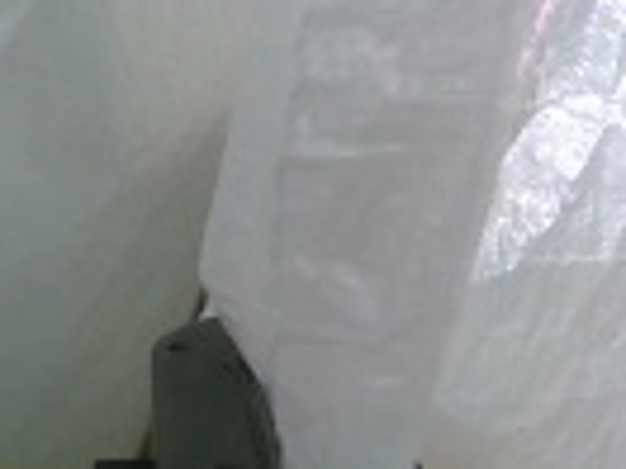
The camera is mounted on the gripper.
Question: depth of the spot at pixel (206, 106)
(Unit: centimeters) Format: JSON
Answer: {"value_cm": 13.8}

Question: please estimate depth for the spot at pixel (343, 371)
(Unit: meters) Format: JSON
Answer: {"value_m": 0.083}

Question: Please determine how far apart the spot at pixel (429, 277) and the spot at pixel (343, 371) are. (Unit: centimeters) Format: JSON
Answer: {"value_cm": 1.0}

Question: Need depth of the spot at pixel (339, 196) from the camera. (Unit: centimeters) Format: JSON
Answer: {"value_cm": 8.6}

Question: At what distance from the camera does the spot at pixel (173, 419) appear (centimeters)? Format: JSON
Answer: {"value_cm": 8.6}

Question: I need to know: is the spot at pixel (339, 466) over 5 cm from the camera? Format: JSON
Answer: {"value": true}

